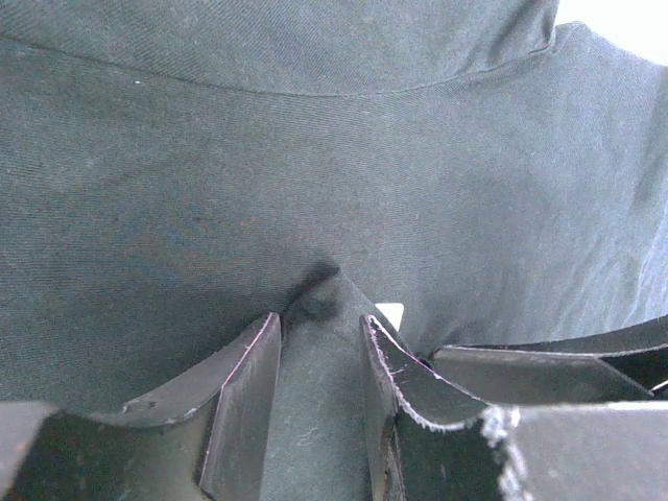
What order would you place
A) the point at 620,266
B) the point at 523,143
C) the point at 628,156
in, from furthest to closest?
the point at 620,266, the point at 628,156, the point at 523,143

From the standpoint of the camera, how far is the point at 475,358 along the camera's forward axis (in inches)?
7.76

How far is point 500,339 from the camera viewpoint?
0.250 metres

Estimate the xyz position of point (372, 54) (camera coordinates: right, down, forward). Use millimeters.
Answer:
(11, -68, 139)

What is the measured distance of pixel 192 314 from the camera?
0.133 m

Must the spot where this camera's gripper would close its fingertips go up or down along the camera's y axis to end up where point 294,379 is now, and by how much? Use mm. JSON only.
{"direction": "down", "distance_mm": 26}

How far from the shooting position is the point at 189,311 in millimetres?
132

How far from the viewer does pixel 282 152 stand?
0.132 meters

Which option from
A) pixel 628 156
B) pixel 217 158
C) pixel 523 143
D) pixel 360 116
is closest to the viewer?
pixel 217 158

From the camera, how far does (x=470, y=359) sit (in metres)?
0.198

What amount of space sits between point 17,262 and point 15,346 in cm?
2.4

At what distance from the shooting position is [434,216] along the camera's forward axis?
18.1 centimetres

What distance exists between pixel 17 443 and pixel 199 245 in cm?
9.9

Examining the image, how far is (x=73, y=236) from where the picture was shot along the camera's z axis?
0.351 ft

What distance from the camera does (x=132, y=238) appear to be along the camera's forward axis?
115 mm

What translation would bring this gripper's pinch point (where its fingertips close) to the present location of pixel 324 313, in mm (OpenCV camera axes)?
(2, -1, 13)

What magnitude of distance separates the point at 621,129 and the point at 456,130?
5.95 inches

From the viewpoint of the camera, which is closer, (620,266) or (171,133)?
(171,133)

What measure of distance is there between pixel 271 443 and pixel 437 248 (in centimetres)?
11.1

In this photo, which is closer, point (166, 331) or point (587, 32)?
point (166, 331)

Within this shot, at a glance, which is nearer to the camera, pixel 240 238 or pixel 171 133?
pixel 171 133

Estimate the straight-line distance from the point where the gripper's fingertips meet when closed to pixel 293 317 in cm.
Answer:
1.1

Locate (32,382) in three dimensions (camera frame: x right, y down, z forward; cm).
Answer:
(-8.6, 3.6, 11.2)

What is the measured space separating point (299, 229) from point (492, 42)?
113mm

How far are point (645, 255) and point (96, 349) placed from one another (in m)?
0.400

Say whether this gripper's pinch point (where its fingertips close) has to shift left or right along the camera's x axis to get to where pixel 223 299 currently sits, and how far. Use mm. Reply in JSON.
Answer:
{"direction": "left", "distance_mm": 31}

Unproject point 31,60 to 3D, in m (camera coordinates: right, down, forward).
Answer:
(-0.070, -0.044, 0.092)
